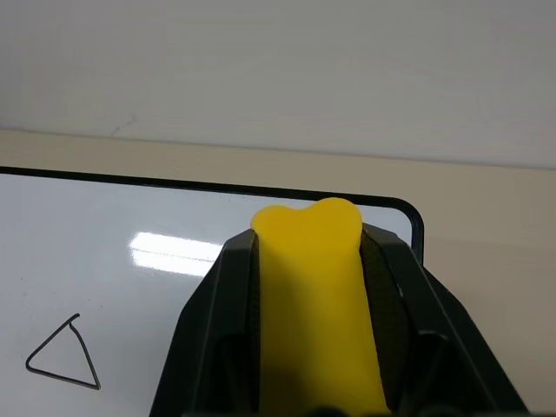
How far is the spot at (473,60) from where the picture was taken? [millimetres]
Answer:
~211 mm
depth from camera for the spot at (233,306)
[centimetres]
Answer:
~6.5 cm
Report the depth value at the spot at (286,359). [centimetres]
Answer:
~8.1 cm
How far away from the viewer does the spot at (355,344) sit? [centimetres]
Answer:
~8.1 cm
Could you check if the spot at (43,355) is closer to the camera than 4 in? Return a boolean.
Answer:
false
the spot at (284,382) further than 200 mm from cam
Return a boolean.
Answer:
false
